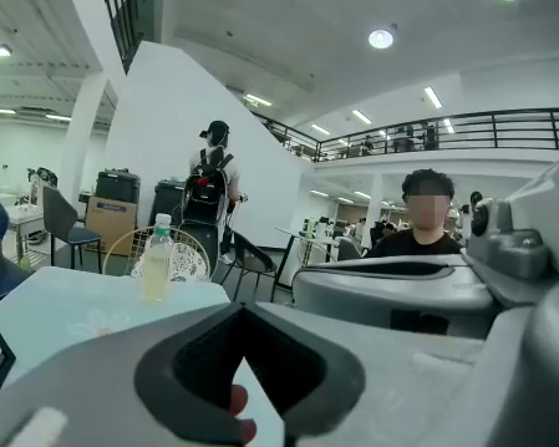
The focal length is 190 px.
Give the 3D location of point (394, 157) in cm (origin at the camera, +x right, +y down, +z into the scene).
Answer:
(274.7, -149.0, 411.2)

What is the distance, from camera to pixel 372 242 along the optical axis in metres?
3.48

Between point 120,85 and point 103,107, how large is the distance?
1385 mm

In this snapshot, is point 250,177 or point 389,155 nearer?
point 250,177

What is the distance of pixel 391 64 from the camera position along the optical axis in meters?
3.71

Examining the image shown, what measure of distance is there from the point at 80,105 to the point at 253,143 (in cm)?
281.4

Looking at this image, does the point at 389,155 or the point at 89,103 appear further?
the point at 389,155

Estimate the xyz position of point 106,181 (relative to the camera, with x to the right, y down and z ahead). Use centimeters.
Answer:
(-205.3, -49.3, 163.4)

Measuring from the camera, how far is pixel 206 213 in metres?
1.28

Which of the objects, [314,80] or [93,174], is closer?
[93,174]

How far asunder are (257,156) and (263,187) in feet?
2.00

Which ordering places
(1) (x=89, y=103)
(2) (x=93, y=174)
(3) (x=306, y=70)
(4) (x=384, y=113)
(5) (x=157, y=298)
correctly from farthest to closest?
(4) (x=384, y=113) → (3) (x=306, y=70) → (2) (x=93, y=174) → (1) (x=89, y=103) → (5) (x=157, y=298)

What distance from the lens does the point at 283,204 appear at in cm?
393.6

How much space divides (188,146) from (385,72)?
5.46m

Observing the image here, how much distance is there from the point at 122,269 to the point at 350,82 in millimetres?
7043

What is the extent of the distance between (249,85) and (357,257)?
7.06 meters

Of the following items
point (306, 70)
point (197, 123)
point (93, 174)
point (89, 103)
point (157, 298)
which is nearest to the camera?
point (157, 298)

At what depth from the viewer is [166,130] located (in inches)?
96.05

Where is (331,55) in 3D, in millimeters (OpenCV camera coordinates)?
(1649, -4507, 4090)

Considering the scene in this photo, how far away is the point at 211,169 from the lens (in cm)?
120.3

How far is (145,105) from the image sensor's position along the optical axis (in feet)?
7.17

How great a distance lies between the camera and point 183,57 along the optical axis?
2359mm

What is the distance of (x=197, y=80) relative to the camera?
2.57m
